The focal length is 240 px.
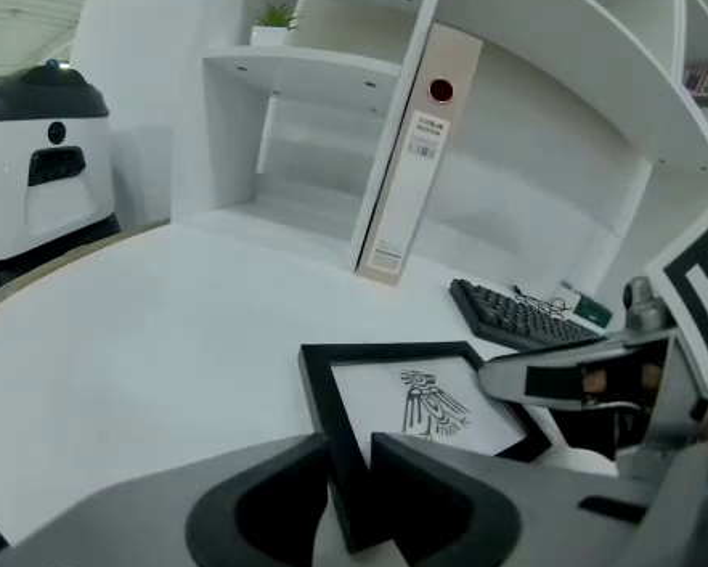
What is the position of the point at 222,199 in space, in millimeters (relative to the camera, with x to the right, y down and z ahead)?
(-241, -159, 411)

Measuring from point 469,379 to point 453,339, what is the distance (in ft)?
0.27

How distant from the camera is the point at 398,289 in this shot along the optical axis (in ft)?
1.04

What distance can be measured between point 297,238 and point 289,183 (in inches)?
8.45

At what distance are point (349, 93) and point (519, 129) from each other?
1.362ft

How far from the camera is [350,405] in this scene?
12.5 centimetres

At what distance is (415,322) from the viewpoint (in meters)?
0.25

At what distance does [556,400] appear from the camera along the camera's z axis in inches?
4.09

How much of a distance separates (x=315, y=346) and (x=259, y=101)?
0.50 meters

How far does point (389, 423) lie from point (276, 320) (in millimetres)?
118

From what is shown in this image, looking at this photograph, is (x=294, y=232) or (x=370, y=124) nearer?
(x=294, y=232)

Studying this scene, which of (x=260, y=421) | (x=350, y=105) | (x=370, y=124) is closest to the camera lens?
(x=260, y=421)

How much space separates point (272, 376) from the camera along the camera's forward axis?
0.14m

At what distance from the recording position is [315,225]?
1.498ft

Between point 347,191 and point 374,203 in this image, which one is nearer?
point 374,203

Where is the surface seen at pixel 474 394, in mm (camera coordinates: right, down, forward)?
(85, 76, 149)

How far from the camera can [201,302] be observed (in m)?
0.18

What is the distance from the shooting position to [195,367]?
0.409ft

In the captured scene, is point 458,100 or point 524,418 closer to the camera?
point 524,418

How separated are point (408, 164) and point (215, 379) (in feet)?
0.91

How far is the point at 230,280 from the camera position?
0.23 m

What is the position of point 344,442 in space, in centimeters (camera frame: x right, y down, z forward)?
(-0.5, 8.1, 10.7)

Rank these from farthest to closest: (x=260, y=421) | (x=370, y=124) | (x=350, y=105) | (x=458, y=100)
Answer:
(x=370, y=124) → (x=350, y=105) → (x=458, y=100) → (x=260, y=421)
